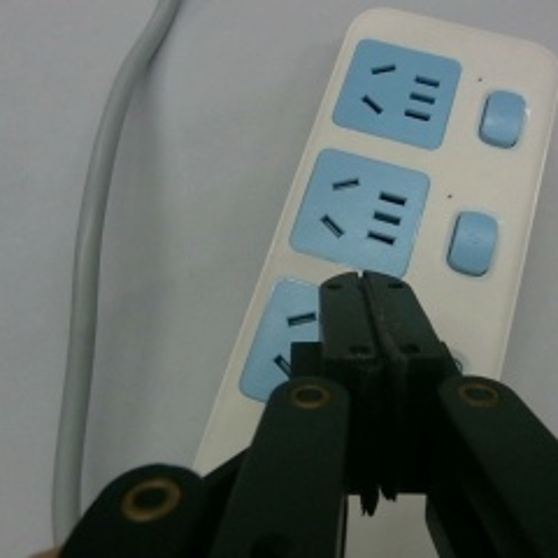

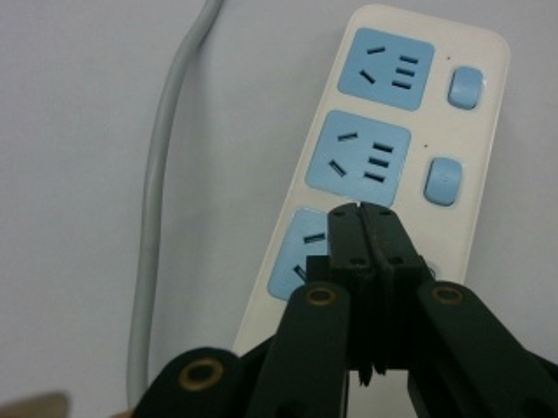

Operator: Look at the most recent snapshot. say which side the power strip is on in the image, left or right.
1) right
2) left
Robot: 1
